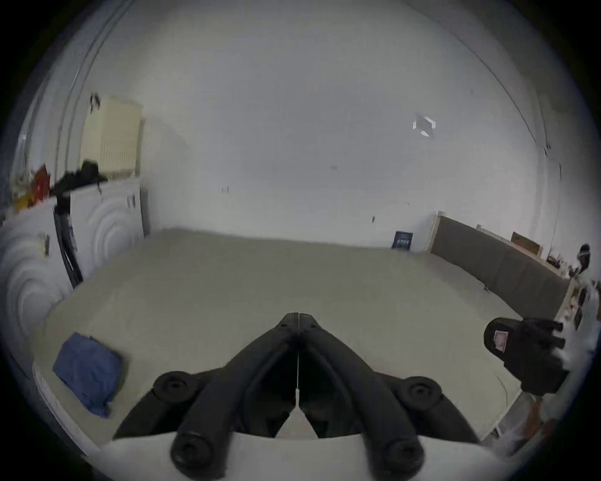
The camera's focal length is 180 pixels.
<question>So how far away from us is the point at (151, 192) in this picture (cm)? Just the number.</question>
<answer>93.5</answer>
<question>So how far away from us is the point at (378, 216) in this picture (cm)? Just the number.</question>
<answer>115.8</answer>
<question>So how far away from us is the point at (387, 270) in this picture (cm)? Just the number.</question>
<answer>83.0</answer>
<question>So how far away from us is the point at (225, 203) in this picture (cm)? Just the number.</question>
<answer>103.2</answer>
